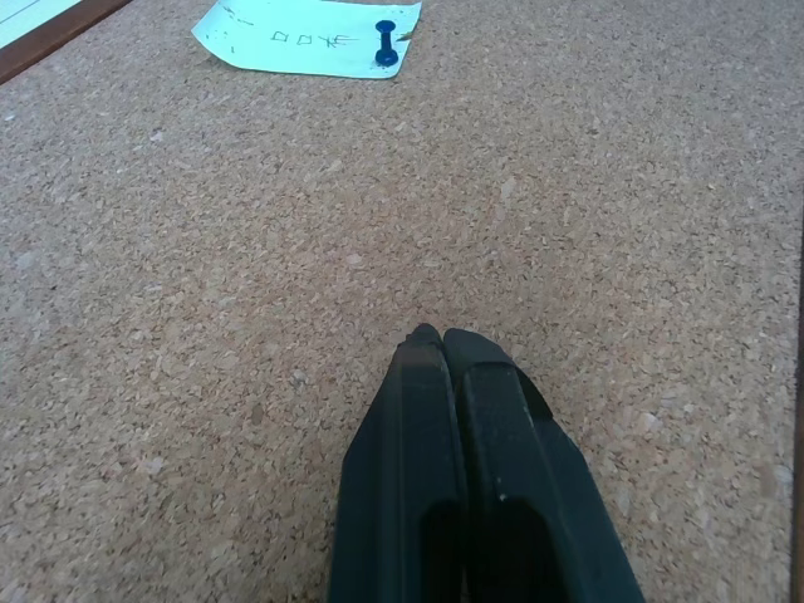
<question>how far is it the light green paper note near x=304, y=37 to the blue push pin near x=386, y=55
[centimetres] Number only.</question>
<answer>3.6</answer>
